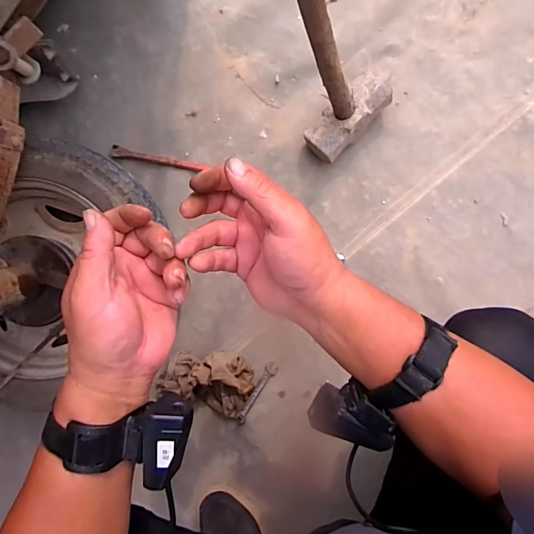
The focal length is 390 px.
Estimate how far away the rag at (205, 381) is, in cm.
66.8
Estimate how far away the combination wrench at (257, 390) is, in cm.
69.4
